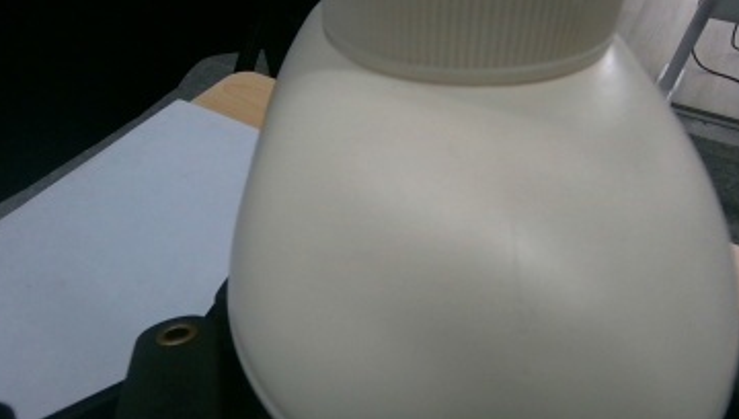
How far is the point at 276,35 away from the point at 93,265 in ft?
4.271

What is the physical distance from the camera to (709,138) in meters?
1.254

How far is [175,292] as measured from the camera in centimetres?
28.1

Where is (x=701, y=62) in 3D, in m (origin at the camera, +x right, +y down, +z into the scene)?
(1.156, -0.512, 1.501)

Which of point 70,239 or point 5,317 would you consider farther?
point 70,239

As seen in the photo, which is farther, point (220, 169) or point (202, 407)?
point (220, 169)

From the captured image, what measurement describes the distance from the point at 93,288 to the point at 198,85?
1.360 m

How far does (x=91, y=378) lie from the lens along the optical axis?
247mm

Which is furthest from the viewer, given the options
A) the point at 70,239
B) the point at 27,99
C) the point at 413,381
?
the point at 27,99

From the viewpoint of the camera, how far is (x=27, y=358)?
25.8 cm

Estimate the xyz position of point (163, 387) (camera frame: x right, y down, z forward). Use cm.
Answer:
(-3.1, 2.7, 6.7)

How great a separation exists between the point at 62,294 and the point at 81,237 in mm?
46

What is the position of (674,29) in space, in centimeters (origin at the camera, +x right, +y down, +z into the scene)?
(117.2, -69.1, 166.2)

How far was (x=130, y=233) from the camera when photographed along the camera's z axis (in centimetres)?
31.6

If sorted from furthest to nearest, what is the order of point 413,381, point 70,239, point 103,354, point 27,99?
point 27,99 > point 70,239 > point 103,354 > point 413,381

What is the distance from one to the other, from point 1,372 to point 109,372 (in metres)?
0.061

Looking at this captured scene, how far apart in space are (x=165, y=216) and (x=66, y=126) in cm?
114.4

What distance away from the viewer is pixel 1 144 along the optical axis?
3.743 ft

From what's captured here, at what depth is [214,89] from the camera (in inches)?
17.74

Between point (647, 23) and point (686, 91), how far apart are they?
18.30 inches

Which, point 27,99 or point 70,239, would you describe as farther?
point 27,99

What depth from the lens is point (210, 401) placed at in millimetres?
64

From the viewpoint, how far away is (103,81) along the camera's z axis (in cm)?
125.3
